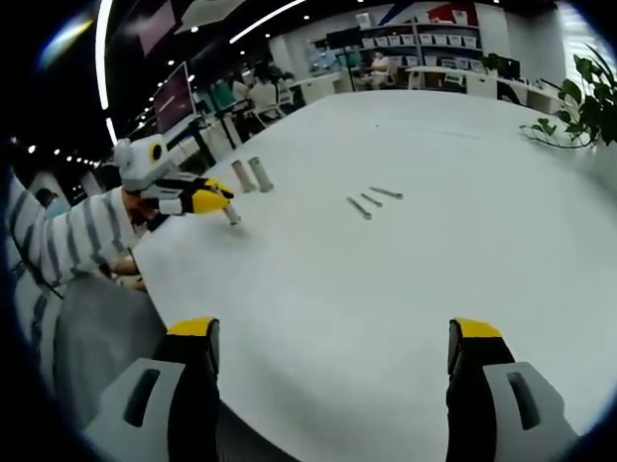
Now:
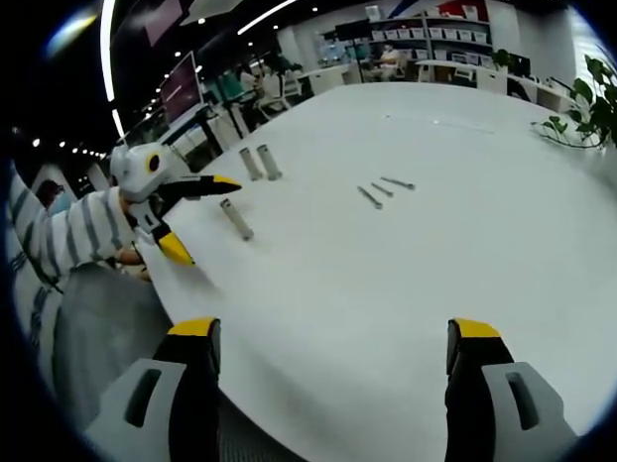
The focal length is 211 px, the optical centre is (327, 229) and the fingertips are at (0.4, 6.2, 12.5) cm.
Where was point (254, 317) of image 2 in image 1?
[249, 325]
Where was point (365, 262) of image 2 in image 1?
[357, 270]
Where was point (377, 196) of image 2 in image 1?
[366, 207]
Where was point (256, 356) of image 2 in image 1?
[253, 362]
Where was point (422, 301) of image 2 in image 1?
[416, 307]
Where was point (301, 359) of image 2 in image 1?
[297, 365]
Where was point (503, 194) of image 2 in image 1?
[493, 199]
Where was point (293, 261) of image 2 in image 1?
[286, 270]
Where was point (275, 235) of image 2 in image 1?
[268, 246]
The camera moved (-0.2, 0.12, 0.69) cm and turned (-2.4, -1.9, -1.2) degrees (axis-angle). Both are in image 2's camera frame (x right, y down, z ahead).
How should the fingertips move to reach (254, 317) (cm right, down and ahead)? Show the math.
Same point in image 1: (249, 325)
Lens distortion: too large to triangulate
Depth by eye ≈ 18.2 cm
Right of the camera ≈ -7.0 cm
Down from the camera ≈ 8.5 cm
Offset = (right, down, depth) - fingertips = (-7.0, 8.5, 18.2) - (0.4, 6.2, 12.5) = (-7.4, 2.3, 5.7) cm
Would closing now pinch that exact spot? no
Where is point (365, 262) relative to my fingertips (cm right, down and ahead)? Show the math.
Same point in image 1: (357, 270)
Lens distortion: small
Corrected for the turn = (357, 270) rotated by (2.4, 1.9, 1.2) degrees = (363, 262)
Disparity in x = 363 - 365 = -2 px, too small to triangulate
Depth by eye ≈ 19.6 cm
Right of the camera = (x - centre x) × depth / focal length = (365 - 327) × 19.6 / 211 = 3.5 cm
Down from the camera = (y - centre y) × depth / focal length = (262 - 229) × 19.6 / 211 = 3.1 cm
Offset = (right, down, depth) - fingertips = (3.5, 3.1, 19.6) - (0.4, 6.2, 12.5) = (3.1, -3.1, 7.1) cm
Would closing now pinch that exact spot? no
